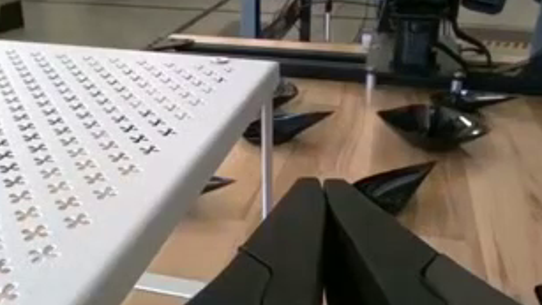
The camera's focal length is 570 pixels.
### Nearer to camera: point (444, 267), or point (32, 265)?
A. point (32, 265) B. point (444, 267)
B

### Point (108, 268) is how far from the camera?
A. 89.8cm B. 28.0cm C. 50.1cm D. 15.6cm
D

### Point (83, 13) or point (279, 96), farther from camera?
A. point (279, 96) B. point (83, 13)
B

